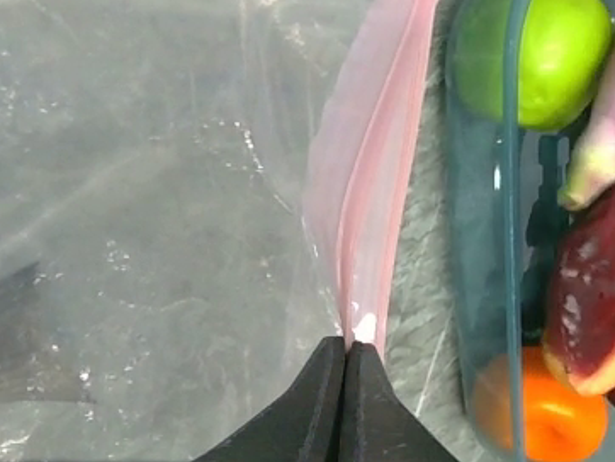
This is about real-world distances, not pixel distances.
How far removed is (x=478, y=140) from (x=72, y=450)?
24.0cm

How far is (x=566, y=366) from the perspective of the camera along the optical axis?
359 mm

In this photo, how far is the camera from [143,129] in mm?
287

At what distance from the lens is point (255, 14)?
0.30 meters

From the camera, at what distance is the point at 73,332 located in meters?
0.28

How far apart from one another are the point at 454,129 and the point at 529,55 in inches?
2.63

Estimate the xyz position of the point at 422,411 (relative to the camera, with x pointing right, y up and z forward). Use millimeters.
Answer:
(73, -115, 410)

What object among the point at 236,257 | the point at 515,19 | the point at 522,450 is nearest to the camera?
the point at 515,19

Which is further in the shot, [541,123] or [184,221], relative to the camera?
[541,123]

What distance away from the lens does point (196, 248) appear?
0.31 m

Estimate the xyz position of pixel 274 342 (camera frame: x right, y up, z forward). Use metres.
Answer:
(-0.016, -0.057, 0.339)

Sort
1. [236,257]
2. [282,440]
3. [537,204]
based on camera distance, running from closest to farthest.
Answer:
[282,440]
[236,257]
[537,204]

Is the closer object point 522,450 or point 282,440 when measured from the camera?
point 282,440

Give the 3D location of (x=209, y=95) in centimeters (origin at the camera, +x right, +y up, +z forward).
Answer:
(-4.2, 5.8, 29.9)

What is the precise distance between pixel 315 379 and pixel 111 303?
0.642 ft

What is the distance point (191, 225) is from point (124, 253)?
1.24 inches

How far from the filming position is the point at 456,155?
14.70 inches

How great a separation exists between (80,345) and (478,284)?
0.681ft

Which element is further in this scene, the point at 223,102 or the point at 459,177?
the point at 459,177

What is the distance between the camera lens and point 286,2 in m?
0.31

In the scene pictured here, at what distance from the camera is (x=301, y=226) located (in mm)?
336

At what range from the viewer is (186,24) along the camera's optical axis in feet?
0.95

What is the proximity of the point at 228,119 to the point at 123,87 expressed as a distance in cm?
4.7
